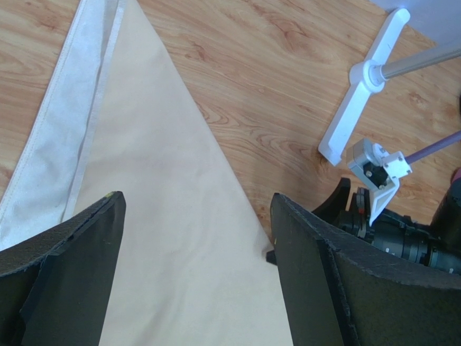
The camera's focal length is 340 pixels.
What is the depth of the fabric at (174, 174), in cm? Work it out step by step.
Actual size ≈ 18.3 cm
Opposite edges: (80, 192), (229, 165)
Size in the image = √((229 - 80)² + (192 - 165)²) = 151 px
Depth = focal length · actual size / size in the image = 340 · 18.3 / 151 = 41.2 cm
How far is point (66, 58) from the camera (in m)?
0.371
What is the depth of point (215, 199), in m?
0.425
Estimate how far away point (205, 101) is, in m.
0.441
